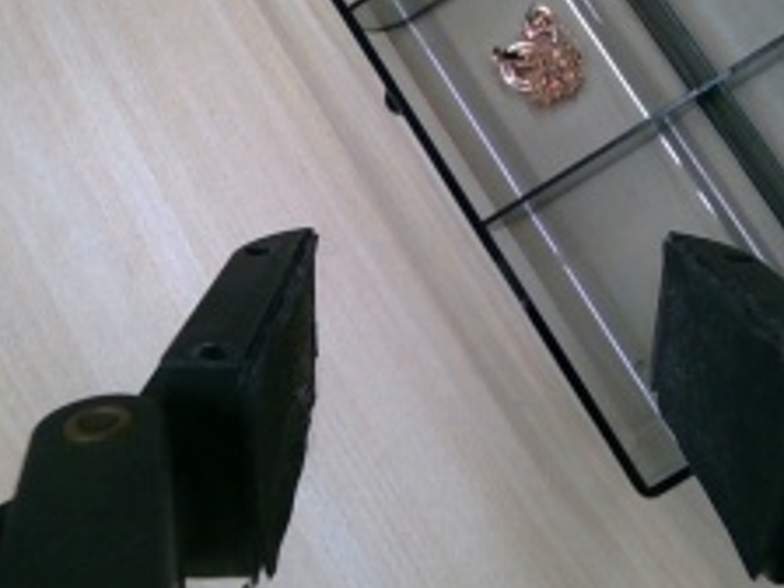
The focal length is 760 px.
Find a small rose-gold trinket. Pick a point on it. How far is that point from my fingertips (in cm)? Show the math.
Where the fingertips would meet: at (472, 275), depth ≈ 11.2 cm
Small rose-gold trinket: at (540, 61), depth ≈ 19.3 cm
Forward = object depth − fingertip depth = 19.3 − 11.2 = 8.1 cm
Right of the fingertips ≈ 2.4 cm
Down from the fingertips ≈ -5.0 cm
Straight-line distance = √(forward² + right² + down²) = √(8.1² + 2.4² + (-5.0)²) = 9.8 cm
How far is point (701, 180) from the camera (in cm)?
18.6
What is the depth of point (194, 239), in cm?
20.3
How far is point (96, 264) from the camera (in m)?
0.21
